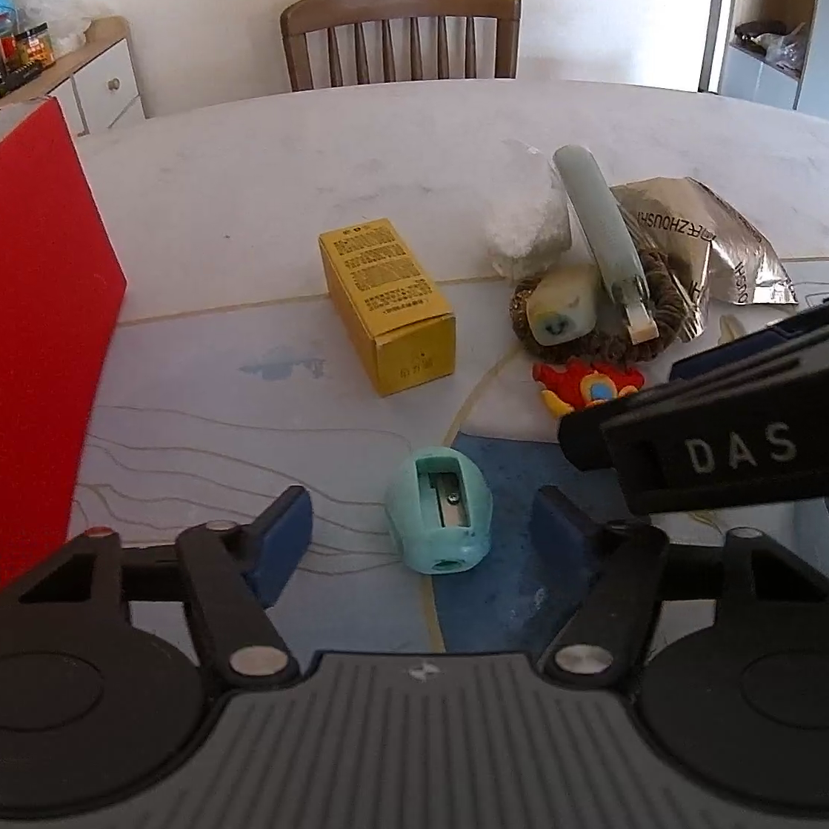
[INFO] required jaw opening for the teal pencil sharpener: 0.029 m.
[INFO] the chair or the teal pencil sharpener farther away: The chair.
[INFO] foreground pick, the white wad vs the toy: The toy.
